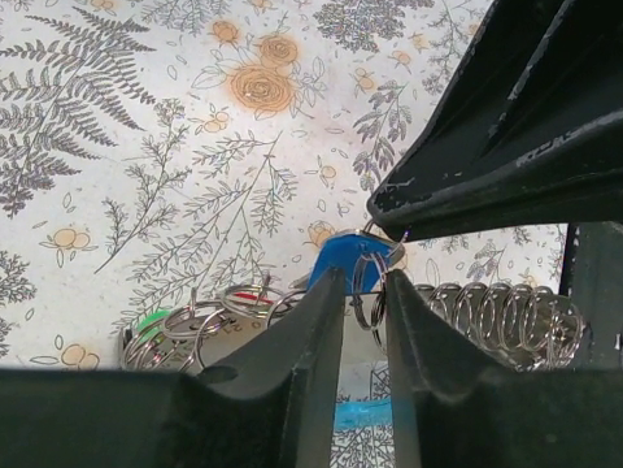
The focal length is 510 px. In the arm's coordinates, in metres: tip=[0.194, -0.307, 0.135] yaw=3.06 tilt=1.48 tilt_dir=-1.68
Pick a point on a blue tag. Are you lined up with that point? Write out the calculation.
Blue tag: at (340, 251)
Going straight down, the gripper lands at: (357, 282)
Error right in the image: about -0.006 m
Error up in the image: about 0.010 m
Image right, in the arm's axes = (cos(yaw), sin(yaw)) = (cos(3.06), sin(3.06)) = (-0.997, 0.082)
Image up, in the arm's axes = (-sin(yaw), cos(yaw)) = (-0.082, -0.997)
Move = error right * image right + error up * image up = -0.006 * (-0.997, 0.082) + 0.010 * (-0.082, -0.997) = (0.005, -0.010) m
Target = tip + move = (0.194, -0.307) + (0.005, -0.010) = (0.199, -0.317) m
Length of the move = sqrt(0.005^2 + (-0.010)^2) = 0.011 m
Lined up (within 0.02 m)? 0.011 < 0.02, so yes
